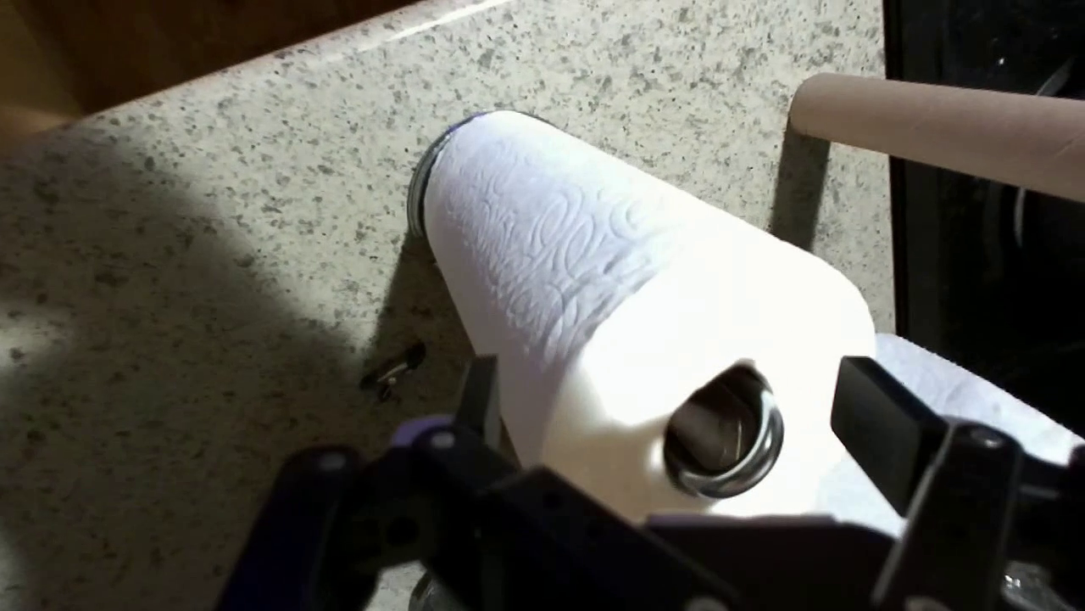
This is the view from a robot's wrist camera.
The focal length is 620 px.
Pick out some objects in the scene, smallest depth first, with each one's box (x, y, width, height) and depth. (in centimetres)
brown cardboard tube: [789, 74, 296, 127]; 32.2 cm
small black metal clip: [359, 341, 67, 60]; 47.4 cm
black stove: [885, 0, 200, 433]; 58.1 cm

